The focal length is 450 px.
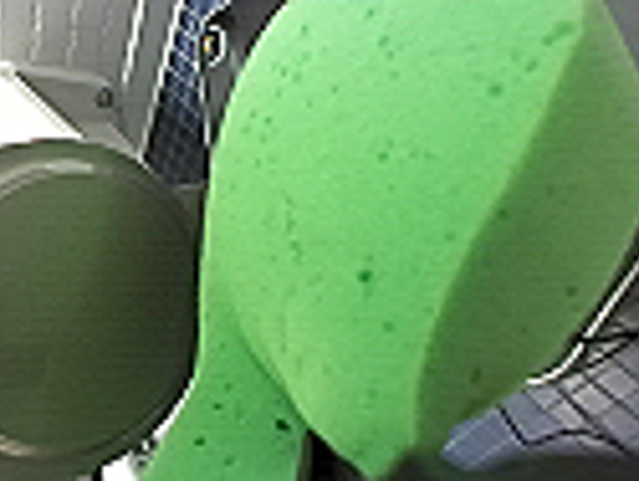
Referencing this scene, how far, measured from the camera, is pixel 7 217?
13.2 centimetres

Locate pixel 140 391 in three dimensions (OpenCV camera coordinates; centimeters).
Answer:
(-6.9, 5.9, 16.7)

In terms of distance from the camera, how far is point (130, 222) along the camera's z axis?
161 millimetres

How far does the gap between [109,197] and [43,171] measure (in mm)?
23

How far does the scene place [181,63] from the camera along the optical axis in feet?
3.739

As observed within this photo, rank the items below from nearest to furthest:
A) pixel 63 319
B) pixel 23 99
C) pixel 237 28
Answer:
pixel 63 319 → pixel 237 28 → pixel 23 99

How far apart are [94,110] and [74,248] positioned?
114.0 cm

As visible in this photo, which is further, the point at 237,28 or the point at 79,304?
the point at 237,28

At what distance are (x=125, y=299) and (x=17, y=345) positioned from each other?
0.122 ft

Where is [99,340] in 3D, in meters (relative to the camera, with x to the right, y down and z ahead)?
(-0.079, 0.036, 0.152)

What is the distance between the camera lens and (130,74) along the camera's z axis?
4.169 feet

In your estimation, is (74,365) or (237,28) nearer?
(74,365)

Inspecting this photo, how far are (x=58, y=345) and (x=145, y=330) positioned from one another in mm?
31

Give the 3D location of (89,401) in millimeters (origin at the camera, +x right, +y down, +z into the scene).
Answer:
(-83, 58, 153)

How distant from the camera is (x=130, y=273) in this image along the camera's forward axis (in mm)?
161

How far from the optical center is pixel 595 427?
31.51 inches

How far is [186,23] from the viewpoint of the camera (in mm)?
1092

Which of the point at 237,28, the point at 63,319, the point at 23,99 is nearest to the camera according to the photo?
the point at 63,319

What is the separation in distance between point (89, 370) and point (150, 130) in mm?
1257

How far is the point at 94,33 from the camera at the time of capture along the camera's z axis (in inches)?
42.20

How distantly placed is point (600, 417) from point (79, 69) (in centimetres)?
133.7

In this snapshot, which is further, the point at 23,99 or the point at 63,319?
the point at 23,99

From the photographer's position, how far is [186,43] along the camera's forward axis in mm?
1106
